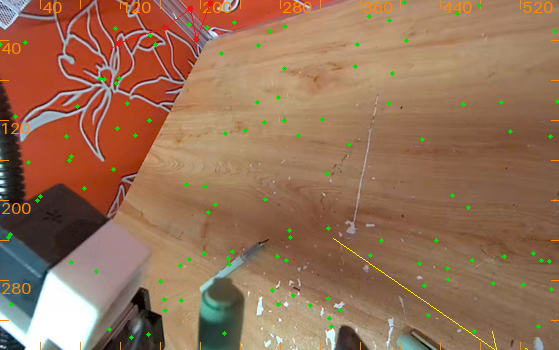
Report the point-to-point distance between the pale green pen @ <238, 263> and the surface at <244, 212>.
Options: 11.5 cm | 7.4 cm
7.4 cm
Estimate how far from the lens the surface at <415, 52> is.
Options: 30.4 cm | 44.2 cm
44.2 cm
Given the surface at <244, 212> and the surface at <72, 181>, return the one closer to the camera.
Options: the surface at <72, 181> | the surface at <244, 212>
the surface at <244, 212>
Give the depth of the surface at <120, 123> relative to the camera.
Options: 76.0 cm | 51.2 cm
76.0 cm
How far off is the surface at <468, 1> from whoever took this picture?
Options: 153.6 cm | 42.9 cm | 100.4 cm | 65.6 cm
42.9 cm
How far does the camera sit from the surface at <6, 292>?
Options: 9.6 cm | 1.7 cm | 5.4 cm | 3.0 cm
9.6 cm
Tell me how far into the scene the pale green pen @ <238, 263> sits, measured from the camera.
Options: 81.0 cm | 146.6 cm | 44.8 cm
44.8 cm
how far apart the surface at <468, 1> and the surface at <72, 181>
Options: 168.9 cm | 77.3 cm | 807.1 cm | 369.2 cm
77.3 cm
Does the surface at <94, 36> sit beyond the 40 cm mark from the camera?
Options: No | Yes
Yes
